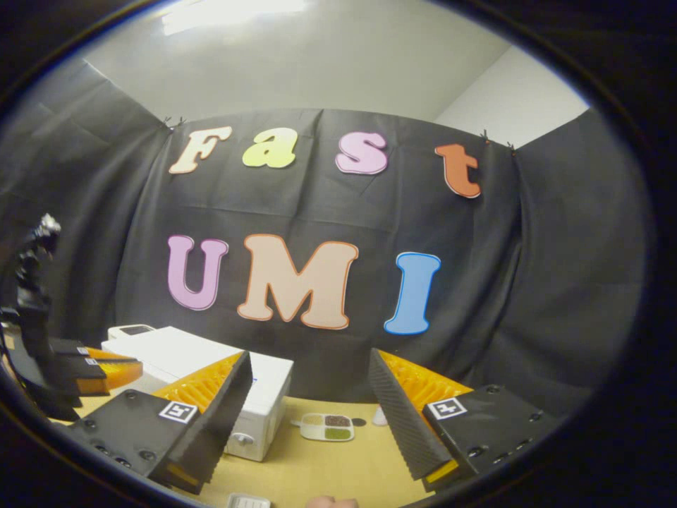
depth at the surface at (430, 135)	29 inches
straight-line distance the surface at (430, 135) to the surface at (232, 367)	39 inches
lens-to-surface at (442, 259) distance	27 inches
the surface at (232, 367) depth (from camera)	4 inches
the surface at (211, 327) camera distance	26 inches
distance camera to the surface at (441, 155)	28 inches
